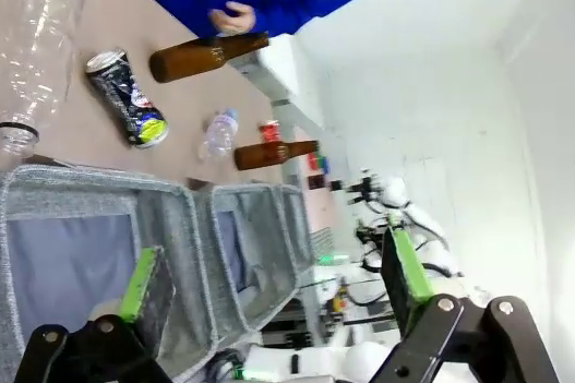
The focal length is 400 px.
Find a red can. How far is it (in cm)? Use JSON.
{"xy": [271, 129], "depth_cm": 111.2}
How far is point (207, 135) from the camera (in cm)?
76.4
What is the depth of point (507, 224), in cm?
258.6
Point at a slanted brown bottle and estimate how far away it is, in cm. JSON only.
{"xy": [205, 55], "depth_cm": 57.2}
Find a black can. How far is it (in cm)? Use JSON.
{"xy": [108, 71], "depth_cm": 43.1}
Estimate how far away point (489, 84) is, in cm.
280.9
